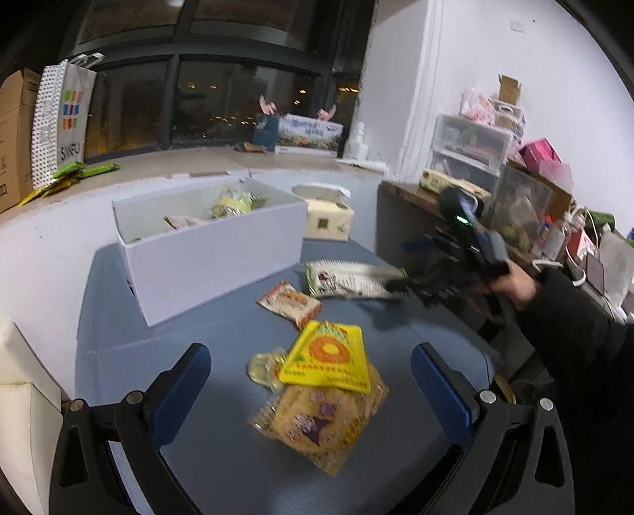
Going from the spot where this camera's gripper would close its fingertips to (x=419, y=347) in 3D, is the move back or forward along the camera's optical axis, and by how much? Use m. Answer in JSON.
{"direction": "back", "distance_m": 0.033}

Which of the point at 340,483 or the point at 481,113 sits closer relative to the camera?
the point at 340,483

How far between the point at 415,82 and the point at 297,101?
58.7 centimetres

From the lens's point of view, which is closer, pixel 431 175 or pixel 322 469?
pixel 322 469

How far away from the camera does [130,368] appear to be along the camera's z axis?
8.09 inches

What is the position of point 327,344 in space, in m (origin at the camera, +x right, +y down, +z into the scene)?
(0.016, 0.076, 0.254)

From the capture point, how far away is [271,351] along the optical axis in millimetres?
276

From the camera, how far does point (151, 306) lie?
25.1 cm

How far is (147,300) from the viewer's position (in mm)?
243

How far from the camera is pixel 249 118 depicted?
895 millimetres

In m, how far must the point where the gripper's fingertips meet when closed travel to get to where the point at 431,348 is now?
0.063

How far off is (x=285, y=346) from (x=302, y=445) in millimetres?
133

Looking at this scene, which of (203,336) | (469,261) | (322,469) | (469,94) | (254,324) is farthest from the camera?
(469,94)

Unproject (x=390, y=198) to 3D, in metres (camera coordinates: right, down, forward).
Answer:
(0.290, -0.283, 0.844)

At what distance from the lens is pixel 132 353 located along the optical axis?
221 mm

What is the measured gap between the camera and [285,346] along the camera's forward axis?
0.286m

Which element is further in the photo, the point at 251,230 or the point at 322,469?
the point at 251,230

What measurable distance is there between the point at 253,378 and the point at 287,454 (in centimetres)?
8.6

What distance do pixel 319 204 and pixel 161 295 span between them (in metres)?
0.364

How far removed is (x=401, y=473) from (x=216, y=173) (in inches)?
23.41

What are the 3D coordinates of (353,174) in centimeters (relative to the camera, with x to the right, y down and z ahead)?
(12.4, -30.2, 69.0)

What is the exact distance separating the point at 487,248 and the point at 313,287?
23.6 centimetres

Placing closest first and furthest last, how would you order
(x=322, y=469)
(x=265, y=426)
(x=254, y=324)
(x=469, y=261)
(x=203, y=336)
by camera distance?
(x=322, y=469), (x=265, y=426), (x=469, y=261), (x=203, y=336), (x=254, y=324)

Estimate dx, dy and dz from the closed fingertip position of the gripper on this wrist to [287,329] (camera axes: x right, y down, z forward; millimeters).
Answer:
(-32, 37, 178)

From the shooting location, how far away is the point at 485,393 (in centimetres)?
6.3

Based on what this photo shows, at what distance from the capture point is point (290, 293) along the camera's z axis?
34.4 centimetres

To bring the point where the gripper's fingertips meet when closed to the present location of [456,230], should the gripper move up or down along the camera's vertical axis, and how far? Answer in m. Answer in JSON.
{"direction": "up", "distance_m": 0.082}
